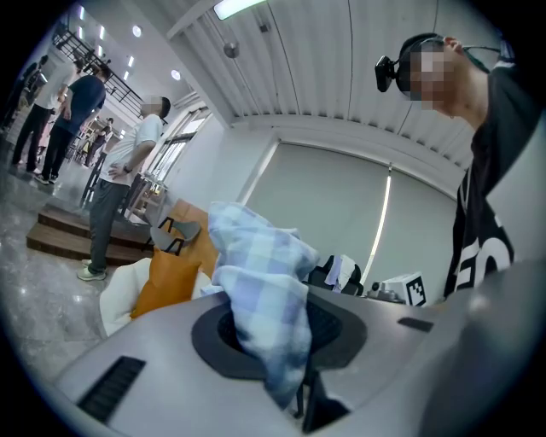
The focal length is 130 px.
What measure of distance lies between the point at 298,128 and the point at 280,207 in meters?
1.24

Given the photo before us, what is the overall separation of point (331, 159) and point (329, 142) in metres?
0.27

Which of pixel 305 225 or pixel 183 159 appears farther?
pixel 183 159

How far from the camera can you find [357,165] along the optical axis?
1.54 metres

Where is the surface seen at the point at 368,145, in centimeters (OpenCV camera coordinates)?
(124.7, -98.0, 135.3)

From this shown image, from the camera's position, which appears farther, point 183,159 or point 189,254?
point 183,159

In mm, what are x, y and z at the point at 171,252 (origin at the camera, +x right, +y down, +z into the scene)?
(-1213, 388, 1237)

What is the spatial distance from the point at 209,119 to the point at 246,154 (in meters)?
2.30

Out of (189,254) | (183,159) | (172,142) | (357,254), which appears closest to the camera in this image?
(357,254)

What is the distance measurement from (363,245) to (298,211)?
2.865 ft

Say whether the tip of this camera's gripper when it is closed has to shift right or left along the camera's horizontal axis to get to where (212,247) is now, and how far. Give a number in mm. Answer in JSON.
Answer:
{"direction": "left", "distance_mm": 777}

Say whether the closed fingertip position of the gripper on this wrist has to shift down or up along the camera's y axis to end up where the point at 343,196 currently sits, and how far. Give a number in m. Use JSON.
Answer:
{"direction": "up", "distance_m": 0.331}

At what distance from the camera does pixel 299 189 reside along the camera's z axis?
1.66 m

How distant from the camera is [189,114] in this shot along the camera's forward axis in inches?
167.67

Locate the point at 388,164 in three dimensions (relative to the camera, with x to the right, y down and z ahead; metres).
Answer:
(1.571, -0.760, 1.362)

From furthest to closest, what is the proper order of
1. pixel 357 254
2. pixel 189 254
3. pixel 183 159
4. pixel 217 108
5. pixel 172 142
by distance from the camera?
pixel 172 142 > pixel 183 159 > pixel 217 108 > pixel 189 254 > pixel 357 254

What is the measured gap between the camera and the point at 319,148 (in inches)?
69.24

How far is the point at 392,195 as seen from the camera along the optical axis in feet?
4.27

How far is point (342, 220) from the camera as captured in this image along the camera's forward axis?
1.41 metres

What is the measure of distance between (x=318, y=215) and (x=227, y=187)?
4.259ft

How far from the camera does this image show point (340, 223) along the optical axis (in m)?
1.41

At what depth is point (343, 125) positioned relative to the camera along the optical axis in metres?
1.42

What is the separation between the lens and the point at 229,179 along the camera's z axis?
1.78m

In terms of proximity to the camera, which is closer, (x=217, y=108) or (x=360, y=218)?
(x=360, y=218)

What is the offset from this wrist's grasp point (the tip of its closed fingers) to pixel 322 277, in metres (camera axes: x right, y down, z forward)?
(0.402, 0.463, 0.924)

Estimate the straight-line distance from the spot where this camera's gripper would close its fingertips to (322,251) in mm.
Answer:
1413

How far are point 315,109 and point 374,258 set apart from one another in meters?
2.08
